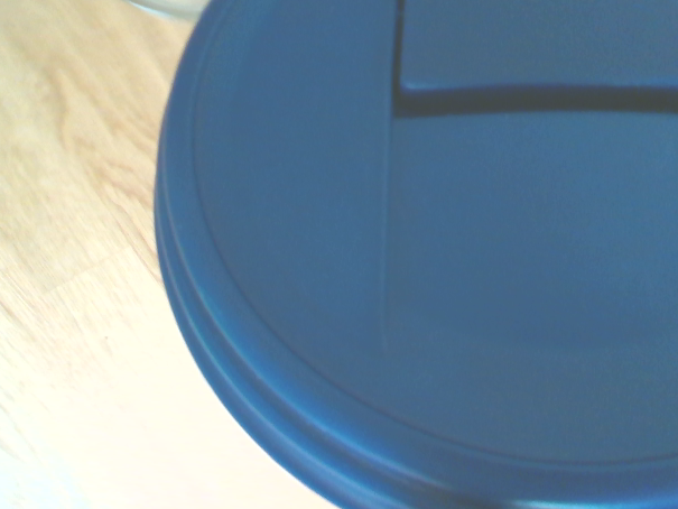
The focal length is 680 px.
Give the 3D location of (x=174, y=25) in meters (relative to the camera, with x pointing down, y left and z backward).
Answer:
(-0.112, 0.080, -0.334)

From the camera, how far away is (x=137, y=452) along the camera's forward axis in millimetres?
418

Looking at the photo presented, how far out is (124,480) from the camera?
16.67 inches

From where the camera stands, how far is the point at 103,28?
32.6 centimetres

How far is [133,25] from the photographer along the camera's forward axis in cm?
32.9

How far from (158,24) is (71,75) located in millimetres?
49

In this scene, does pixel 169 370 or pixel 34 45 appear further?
pixel 169 370

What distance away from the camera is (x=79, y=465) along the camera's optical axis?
410mm

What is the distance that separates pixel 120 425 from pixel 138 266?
0.102 metres

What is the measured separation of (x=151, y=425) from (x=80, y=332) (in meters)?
0.075

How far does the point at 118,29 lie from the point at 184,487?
278mm

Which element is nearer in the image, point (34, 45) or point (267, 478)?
point (34, 45)

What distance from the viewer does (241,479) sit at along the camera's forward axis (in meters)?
0.447

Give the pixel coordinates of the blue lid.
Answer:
[458,240]

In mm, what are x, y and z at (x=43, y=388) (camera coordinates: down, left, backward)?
(75, 165, -386)

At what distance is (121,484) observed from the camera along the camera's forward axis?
0.424m

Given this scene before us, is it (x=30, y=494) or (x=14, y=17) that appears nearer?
(x=14, y=17)

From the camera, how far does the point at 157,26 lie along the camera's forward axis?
13.07 inches
